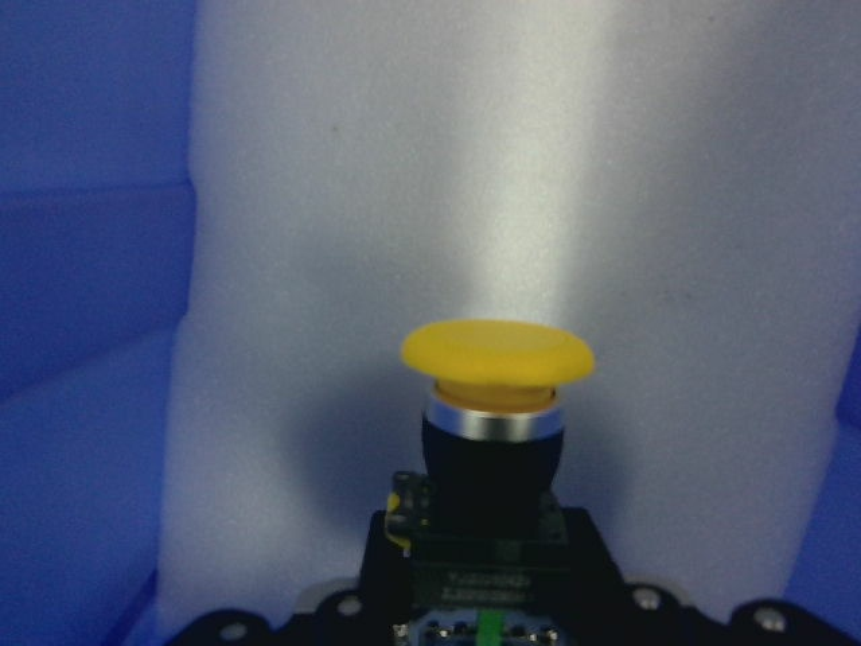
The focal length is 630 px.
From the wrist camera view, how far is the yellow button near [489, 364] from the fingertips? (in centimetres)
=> approximately 5.7 centimetres
